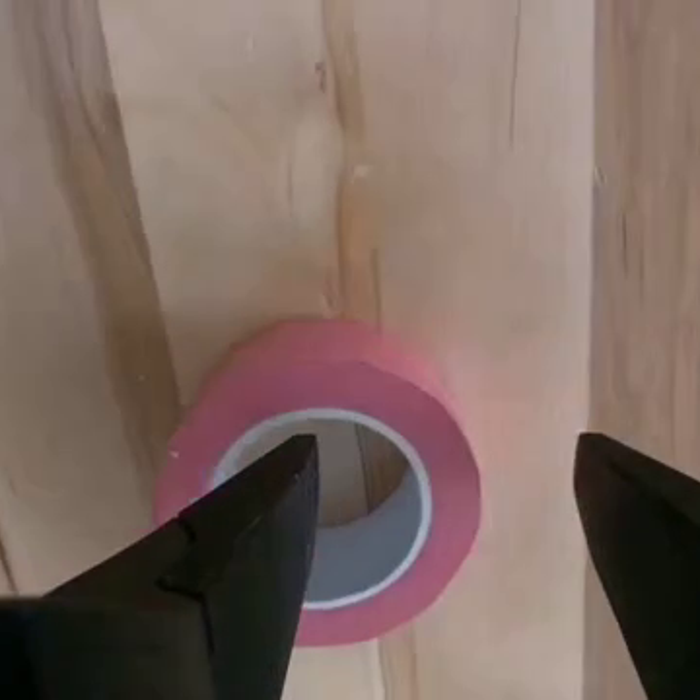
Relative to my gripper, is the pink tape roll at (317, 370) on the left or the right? left
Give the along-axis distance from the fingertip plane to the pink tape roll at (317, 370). 1.2 centimetres
